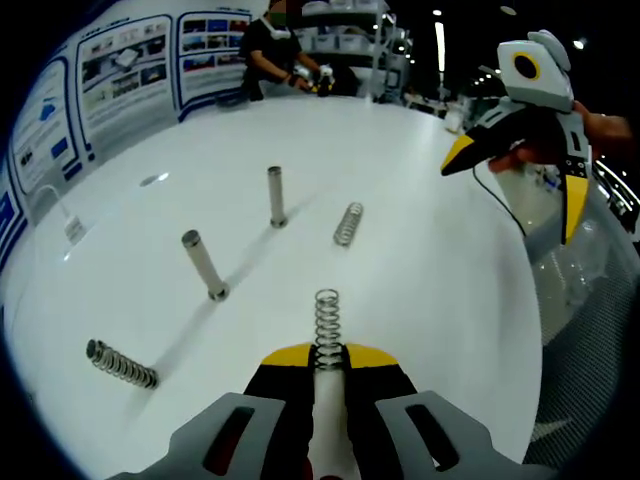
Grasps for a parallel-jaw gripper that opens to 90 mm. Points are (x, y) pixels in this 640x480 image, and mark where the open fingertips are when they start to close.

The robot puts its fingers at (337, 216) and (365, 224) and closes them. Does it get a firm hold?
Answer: Yes

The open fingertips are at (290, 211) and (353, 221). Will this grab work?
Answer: No

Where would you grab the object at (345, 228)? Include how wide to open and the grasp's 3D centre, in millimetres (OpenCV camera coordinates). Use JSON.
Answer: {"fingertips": [[316, 218], [382, 231]], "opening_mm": 65, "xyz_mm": [24, -20, 200]}

